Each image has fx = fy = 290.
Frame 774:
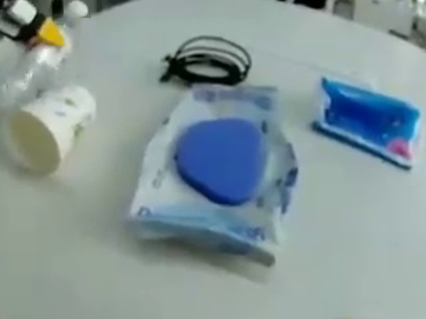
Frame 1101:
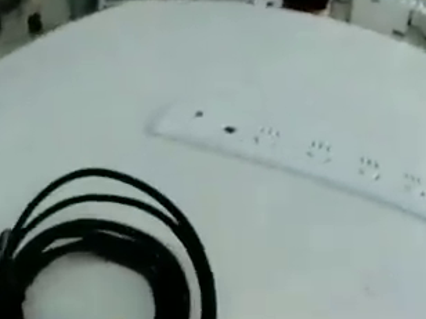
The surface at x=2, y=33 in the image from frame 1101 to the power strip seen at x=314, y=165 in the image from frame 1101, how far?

489.9 cm.

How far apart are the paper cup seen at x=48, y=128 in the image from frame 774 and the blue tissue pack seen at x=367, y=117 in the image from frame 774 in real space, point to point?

32.9 cm.

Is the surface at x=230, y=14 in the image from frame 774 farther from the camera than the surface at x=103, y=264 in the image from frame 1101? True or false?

True.

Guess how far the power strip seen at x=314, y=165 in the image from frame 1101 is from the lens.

20.1 cm.

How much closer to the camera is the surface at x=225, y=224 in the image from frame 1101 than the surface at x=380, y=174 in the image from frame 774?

10.7 cm.

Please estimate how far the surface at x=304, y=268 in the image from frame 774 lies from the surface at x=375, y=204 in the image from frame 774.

10.4 cm.

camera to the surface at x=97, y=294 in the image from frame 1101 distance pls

12.3 cm.

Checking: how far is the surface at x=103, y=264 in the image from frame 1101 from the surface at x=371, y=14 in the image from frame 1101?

283.2 cm.

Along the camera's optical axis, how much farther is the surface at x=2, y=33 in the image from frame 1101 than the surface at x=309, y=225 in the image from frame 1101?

317.6 cm.

